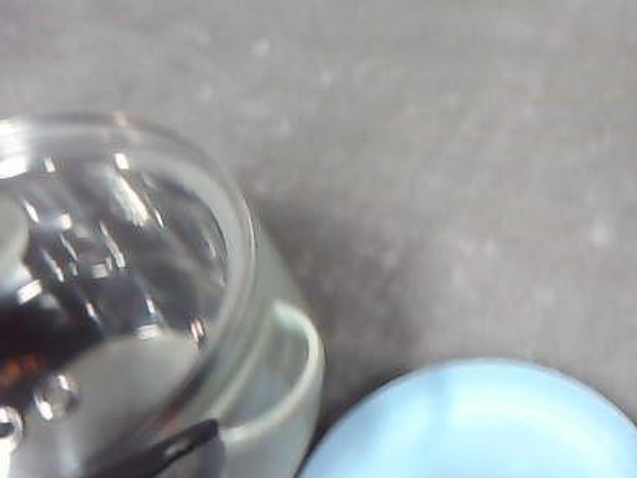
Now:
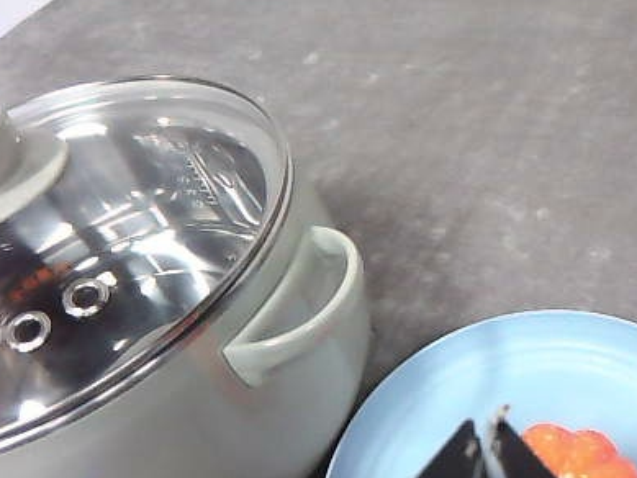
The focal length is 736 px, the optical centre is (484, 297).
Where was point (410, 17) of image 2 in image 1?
[364, 9]
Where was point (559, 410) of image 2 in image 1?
[500, 457]
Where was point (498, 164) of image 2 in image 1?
[450, 190]
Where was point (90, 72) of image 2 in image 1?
[23, 41]
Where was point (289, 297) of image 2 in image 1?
[251, 374]
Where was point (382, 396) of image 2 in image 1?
[335, 442]
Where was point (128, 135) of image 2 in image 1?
[81, 172]
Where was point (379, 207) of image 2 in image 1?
[331, 228]
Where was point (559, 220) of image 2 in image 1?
[507, 256]
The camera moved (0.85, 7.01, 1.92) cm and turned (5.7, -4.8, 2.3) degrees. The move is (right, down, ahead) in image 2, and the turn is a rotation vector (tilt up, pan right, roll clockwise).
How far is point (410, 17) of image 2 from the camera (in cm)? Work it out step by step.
Same point in image 1: (364, 9)
Lens distortion: small
Without the rotation = (364, 9) rotated by (-5.7, 4.8, -2.3) degrees = (420, 97)
Shift in y = 97 - 17 = 80 px
Pixels from centre = 97 - 297 = -200 px
Depth = (focal length * move down - pixels from centre * move ahead) / shift = (736 * 7.01 - (-200) * 1.92) / 80 = (5159.36 - (-384)) / 80 = 5543.36 / 80 = 69.3 cm
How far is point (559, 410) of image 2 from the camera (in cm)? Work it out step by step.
Same point in image 1: (500, 457)
Lens distortion: small
Without the rotation = (500, 457) rotated by (-5.7, 4.8, -2.3) degrees = (571, 535)
Shift in y = 535 - 410 = 125 px
Pixels from centre = 535 - 297 = 238 px
Depth = (focal length * move down - pixels from centre * move ahead) / shift = (736 * 7.01 - 238 * 1.92) / 125 = (5159.36 - 456.96) / 125 = 4702.4 / 125 = 37.6 cm
